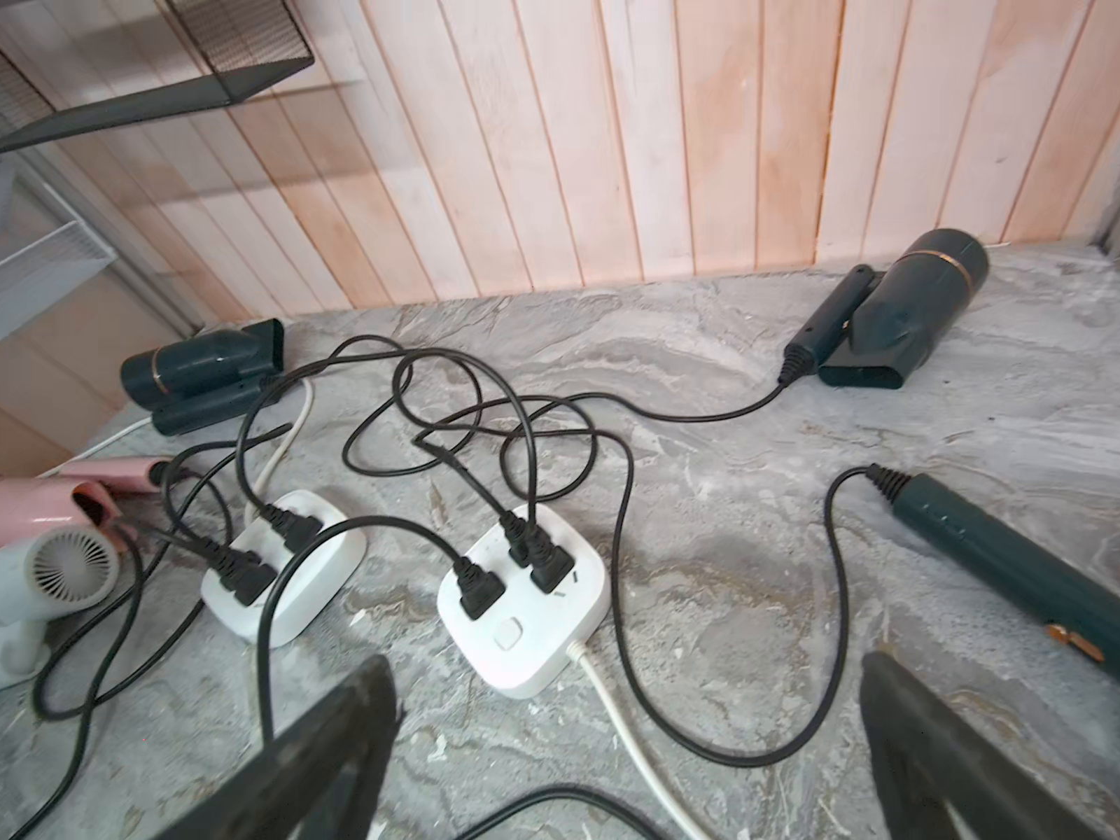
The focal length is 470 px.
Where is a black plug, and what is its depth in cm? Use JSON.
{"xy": [483, 587], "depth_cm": 30.7}
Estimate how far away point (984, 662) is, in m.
0.264
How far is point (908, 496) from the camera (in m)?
0.305
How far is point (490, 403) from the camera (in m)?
0.435
